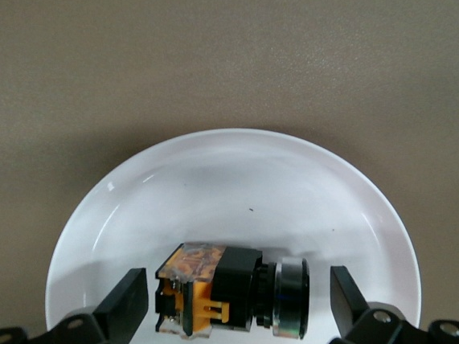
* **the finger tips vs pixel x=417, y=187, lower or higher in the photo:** Lower
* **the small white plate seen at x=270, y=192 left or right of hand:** Right
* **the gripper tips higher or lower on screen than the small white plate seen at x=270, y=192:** Lower
